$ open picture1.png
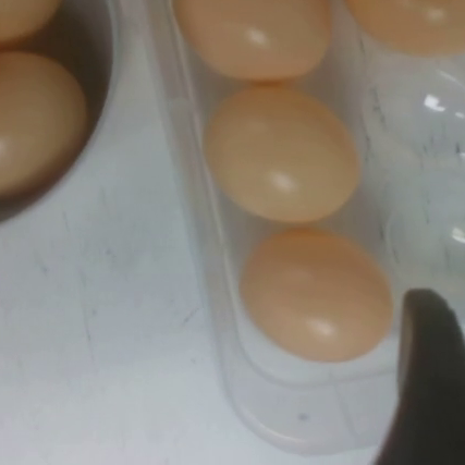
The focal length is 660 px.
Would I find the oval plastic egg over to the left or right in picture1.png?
right
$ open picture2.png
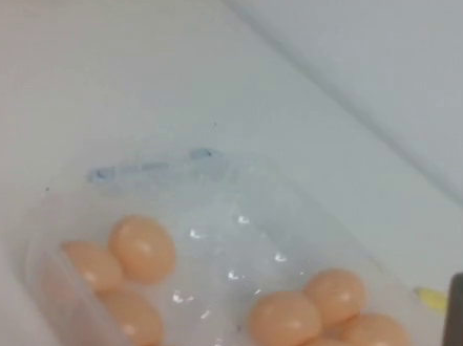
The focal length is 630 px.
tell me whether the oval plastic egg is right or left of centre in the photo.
left
